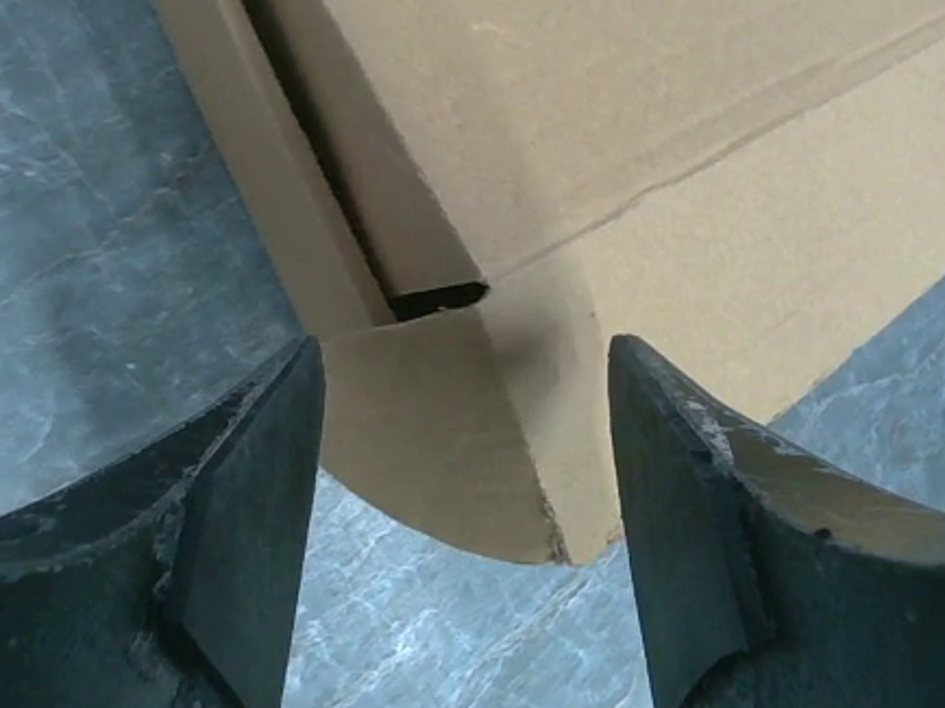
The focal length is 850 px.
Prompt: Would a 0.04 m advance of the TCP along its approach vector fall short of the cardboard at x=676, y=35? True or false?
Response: true

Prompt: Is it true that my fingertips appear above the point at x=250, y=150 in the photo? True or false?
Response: False.

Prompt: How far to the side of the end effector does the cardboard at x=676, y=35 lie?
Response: 4.7 cm to the right, roughly.

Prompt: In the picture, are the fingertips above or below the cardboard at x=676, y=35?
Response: The fingertips appear below the cardboard at x=676, y=35 in the picture.

